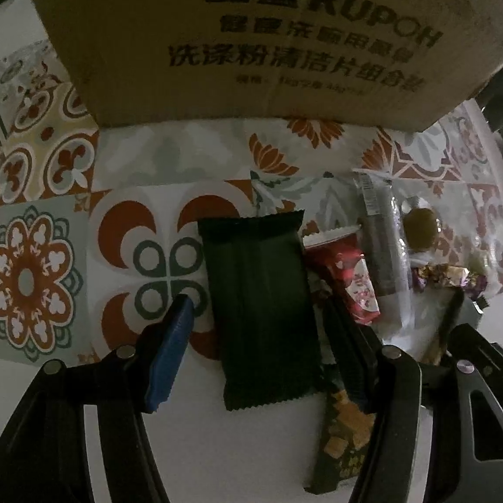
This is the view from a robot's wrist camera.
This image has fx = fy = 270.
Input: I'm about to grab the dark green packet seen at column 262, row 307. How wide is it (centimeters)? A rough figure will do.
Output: Roughly 5 cm.
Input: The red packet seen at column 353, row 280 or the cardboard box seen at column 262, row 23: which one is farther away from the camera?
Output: The red packet.
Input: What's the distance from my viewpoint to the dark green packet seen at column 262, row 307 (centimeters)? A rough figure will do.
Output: Roughly 12 cm.
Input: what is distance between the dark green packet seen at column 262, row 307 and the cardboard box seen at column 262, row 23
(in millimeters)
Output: Roughly 121 mm.
